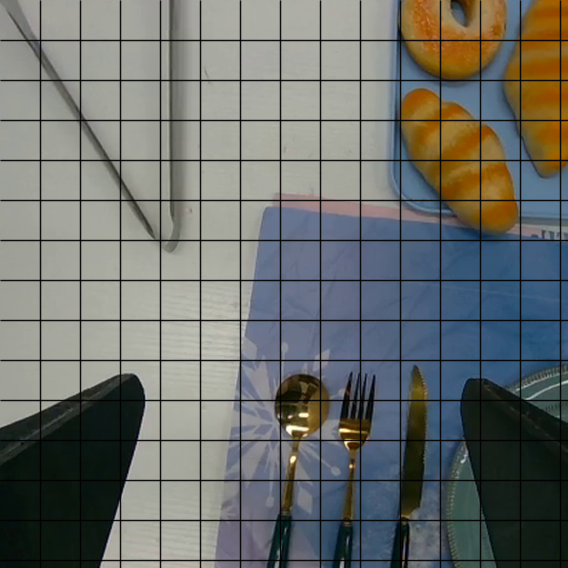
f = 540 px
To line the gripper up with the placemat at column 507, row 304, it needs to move 5.8 inches to the right.
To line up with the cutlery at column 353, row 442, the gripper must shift right.
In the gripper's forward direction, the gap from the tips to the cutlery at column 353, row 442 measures 4.1 inches.
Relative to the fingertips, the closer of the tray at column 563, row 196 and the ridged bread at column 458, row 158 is the ridged bread.
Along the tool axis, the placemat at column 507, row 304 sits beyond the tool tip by 7.8 inches.
